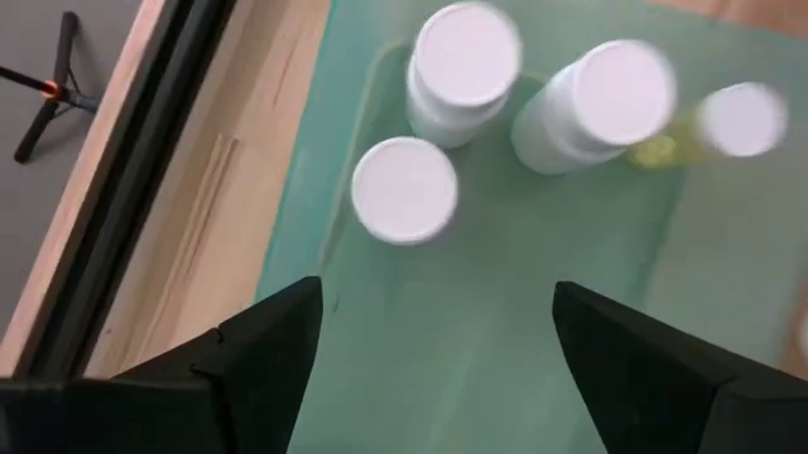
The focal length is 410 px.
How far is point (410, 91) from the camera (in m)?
0.159
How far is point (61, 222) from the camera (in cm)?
20.0
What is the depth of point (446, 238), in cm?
21.2
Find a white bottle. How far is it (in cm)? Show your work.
Pixel: (463, 68)
Opposite edges: (413, 52), (508, 95)
Span in the image = √((508 − 413)² + (95 − 52)²) = 104 px
Actual span ≈ 3.6 cm
Distance = focal length × actual span / span in the image = 410 × 3.6 / 104 = 14.2 cm
